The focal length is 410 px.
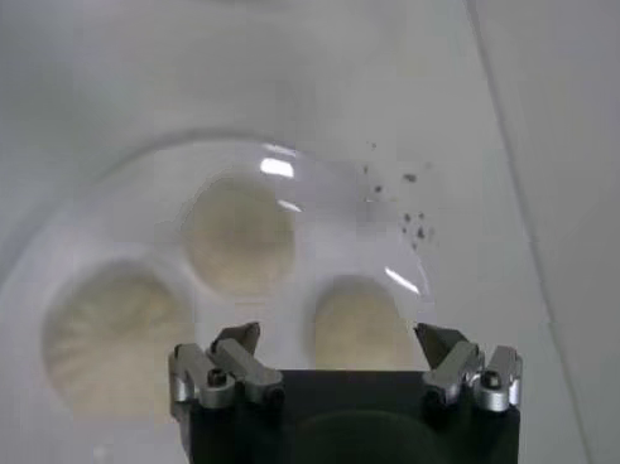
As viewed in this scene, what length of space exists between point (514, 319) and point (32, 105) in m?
0.446

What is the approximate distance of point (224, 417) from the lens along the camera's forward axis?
5.48 inches

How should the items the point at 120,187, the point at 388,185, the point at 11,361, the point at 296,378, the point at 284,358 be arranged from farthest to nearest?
the point at 388,185 > the point at 284,358 > the point at 120,187 > the point at 11,361 > the point at 296,378

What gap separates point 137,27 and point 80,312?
21.6cm

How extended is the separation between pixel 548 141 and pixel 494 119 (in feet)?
0.199

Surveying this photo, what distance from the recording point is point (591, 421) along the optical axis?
0.403m

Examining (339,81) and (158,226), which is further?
(339,81)

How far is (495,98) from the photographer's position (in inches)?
17.59

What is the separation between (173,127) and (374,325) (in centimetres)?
22.1

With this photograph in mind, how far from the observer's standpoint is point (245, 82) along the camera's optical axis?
34.4cm

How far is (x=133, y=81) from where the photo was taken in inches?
12.27

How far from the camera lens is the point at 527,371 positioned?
0.399 metres

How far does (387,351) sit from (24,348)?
0.252m

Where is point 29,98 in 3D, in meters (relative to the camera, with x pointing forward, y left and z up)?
(0.285, 0.191, 0.091)

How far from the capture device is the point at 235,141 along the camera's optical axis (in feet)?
1.013

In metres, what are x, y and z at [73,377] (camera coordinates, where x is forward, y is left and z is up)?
(0.254, 0.144, -0.089)

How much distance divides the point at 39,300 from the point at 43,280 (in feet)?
0.040

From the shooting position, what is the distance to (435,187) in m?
0.397

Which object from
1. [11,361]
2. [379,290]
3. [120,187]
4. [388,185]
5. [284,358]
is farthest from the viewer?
[388,185]

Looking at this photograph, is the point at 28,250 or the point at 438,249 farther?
the point at 438,249

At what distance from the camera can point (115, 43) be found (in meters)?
0.312

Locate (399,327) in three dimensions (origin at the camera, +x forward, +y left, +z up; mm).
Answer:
(348, -76, -81)

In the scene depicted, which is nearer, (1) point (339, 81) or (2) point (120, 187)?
(2) point (120, 187)
